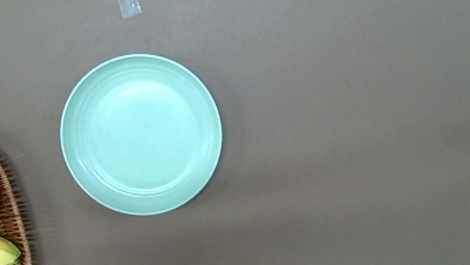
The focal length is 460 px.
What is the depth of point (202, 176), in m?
0.561
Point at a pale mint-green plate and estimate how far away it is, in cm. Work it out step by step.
Location: (141, 119)
Opposite edges: (61, 134), (220, 134)
Apparent size = 220 - 61 = 159 px
True size ≈ 19.6 cm
Depth = focal length * true size / apparent size = 460 * 19.6 / 159 = 56.7 cm
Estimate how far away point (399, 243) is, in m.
0.590
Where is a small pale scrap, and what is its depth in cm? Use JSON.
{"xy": [130, 7], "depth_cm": 55.2}
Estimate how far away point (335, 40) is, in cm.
54.8
